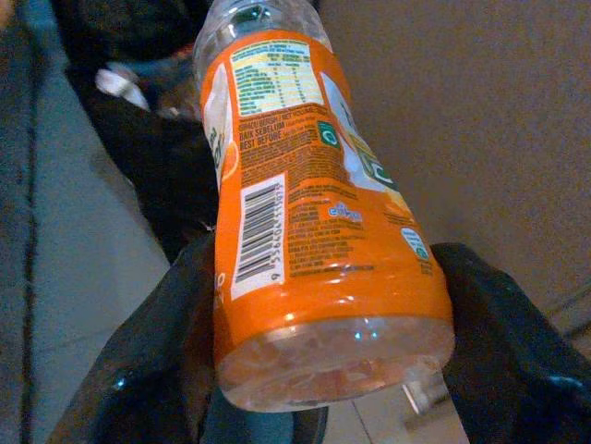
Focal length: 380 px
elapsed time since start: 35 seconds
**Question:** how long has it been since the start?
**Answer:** 35 seconds

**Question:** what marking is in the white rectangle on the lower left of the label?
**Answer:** a black striped barcode

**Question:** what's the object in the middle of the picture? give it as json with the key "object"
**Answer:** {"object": "bottle"}

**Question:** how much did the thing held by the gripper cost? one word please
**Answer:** unknown

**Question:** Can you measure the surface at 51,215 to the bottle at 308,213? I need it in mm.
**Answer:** A string stretched from the surface at 51,215 to the bottle at 308,213 would measure 983mm.

